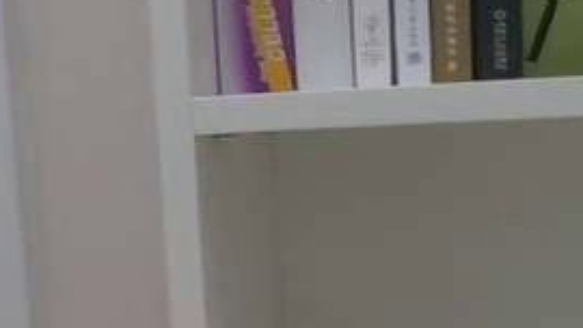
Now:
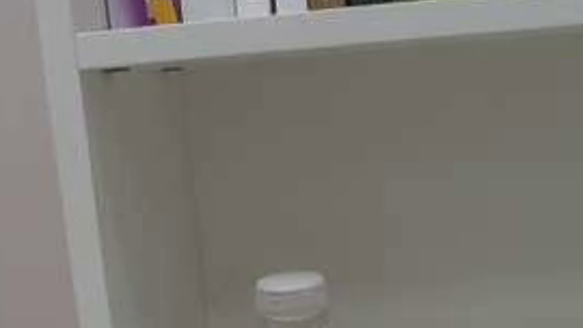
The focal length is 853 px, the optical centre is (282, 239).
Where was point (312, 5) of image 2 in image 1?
[436, 76]
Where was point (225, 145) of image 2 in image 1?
[315, 210]
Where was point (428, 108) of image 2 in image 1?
[530, 181]
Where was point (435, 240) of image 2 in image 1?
[531, 318]
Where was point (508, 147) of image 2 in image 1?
out of view
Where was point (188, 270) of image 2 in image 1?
out of view
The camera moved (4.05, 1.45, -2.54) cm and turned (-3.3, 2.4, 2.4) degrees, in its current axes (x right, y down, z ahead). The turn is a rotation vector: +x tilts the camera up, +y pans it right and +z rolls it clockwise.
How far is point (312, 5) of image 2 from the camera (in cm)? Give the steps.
Same point in image 1: (436, 76)
Lens distortion: small
With the camera's turn undone = (436, 76) rotated by (3.3, -2.4, -2.4) degrees = (393, 20)
Shift in x = 393 - 312 = 81 px
Pixels from centre = 393 - 282 = 111 px
Depth = (focal length × move right - pixels from centre × move ahead) / shift = (853 × 4.05 - 111 × (-2.54)) / 81 = (3454.65 - (-281.94)) / 81 = 3736.59 / 81 = 46.1 cm
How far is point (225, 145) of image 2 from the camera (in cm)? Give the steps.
Same point in image 1: (315, 210)
Lens distortion: small
With the camera's turn undone = (315, 210) rotated by (3.3, -2.4, -2.4) degrees = (277, 160)
Shift in x = 277 - 225 = 52 px
Pixels from centre = 277 - 282 = -5 px
Depth = (focal length × move right - pixels from centre × move ahead) / shift = (853 × 4.05 - (-5) × (-2.54)) / 52 = (3454.65 - 12.7) / 52 = 3441.95 / 52 = 66.2 cm
